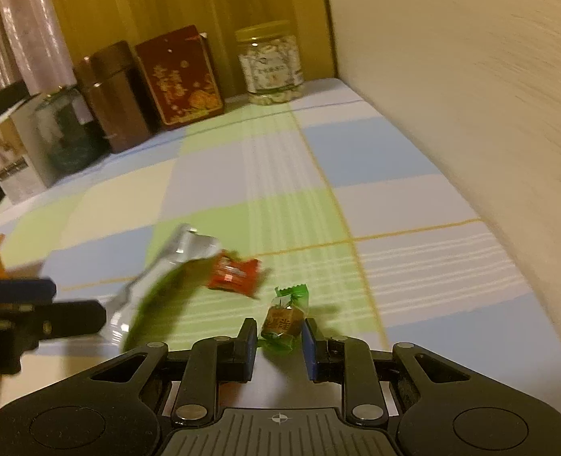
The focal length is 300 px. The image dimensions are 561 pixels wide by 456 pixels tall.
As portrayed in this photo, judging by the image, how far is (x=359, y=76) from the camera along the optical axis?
1.462ft

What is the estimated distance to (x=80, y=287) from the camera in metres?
0.24

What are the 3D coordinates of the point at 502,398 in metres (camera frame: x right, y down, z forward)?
(0.054, 0.039, 0.048)

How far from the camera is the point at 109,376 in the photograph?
0.07 meters

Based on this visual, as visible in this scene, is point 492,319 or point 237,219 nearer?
point 492,319

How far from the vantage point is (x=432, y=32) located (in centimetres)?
21.1

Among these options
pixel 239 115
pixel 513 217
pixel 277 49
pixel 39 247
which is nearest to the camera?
pixel 513 217

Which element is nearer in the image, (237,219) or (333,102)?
(237,219)

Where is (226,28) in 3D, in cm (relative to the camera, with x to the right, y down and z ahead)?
(-9.8, -37.2, 46.4)

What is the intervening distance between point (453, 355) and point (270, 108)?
1.440 feet

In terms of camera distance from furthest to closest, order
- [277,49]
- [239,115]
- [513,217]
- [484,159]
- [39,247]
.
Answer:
[239,115], [277,49], [39,247], [484,159], [513,217]

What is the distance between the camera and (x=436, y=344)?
150mm

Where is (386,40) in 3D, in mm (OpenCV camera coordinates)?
(132, -238, 308)

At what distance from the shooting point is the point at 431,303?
6.75 inches

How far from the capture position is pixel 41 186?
0.46 m

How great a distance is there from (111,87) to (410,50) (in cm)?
45.1

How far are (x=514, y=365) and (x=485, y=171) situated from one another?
0.503 ft

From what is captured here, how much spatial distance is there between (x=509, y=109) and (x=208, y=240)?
0.811ft

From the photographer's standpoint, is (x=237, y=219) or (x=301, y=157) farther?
(x=301, y=157)

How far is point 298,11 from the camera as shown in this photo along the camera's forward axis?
1.501 feet

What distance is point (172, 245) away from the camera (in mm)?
224

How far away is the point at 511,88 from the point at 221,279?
0.812ft

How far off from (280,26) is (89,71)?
325 mm
